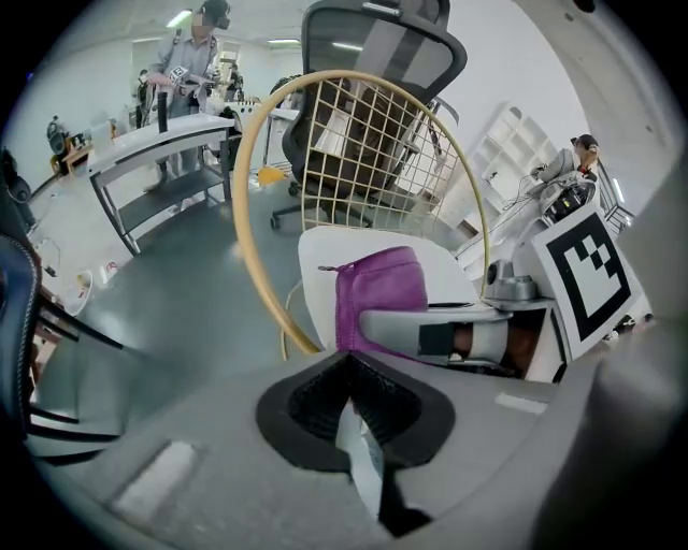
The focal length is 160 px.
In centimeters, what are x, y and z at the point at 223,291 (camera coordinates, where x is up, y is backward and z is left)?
(-7.2, -54.3, 47.7)

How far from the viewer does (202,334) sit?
0.434 metres

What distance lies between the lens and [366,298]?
13.7 cm

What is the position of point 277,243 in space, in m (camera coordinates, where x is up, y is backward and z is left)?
(0.147, -0.758, 0.334)

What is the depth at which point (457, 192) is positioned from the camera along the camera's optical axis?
1553mm

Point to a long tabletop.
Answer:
[140, 143]

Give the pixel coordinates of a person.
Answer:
[199,48]

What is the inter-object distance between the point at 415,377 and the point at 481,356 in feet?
0.147

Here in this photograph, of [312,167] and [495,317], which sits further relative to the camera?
[312,167]

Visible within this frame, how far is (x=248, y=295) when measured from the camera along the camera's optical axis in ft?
1.870

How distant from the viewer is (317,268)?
0.198 meters

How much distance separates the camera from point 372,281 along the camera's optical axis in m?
0.141

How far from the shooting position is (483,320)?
0.070m

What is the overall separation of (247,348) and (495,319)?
2.023ft

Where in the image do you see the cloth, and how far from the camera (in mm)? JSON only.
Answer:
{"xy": [376, 297], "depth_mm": 133}

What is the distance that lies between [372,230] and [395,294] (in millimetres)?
252

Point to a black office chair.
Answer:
(376, 44)

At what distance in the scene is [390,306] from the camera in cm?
12.5

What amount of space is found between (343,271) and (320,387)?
107 millimetres

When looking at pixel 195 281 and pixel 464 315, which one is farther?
pixel 195 281
